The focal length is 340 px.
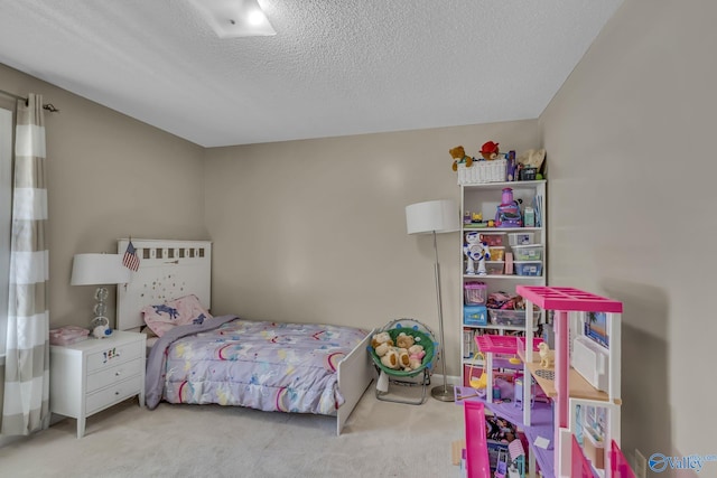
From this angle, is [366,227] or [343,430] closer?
[343,430]

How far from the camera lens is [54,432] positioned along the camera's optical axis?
7.88 feet

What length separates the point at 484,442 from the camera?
1789 mm

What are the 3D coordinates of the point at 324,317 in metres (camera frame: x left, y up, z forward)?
(0.37, -0.84, 3.68)

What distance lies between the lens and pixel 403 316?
345cm

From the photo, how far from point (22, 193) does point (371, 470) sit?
9.36 ft

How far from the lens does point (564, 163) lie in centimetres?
237

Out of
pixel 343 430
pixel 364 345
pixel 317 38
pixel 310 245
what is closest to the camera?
pixel 317 38

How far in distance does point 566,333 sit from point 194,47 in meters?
2.41

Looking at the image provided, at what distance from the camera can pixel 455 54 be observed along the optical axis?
2100 millimetres

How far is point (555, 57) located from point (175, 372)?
11.6 feet

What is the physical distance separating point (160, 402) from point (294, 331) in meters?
1.22

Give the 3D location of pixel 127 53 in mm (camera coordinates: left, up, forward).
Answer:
(1409, 1133, 2088)

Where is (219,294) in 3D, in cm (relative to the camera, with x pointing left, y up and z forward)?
(165, -66, 405)

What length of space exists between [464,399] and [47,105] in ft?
11.3

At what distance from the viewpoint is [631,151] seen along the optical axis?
57.9 inches

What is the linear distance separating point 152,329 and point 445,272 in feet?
9.00

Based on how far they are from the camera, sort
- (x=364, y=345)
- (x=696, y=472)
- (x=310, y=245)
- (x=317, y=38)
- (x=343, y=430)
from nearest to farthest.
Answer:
1. (x=696, y=472)
2. (x=317, y=38)
3. (x=343, y=430)
4. (x=364, y=345)
5. (x=310, y=245)

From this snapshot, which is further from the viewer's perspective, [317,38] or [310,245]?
[310,245]

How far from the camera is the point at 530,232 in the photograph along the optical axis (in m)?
2.97

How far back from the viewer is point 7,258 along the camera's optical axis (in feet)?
7.48

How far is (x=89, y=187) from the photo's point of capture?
280cm

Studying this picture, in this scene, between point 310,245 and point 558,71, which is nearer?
point 558,71
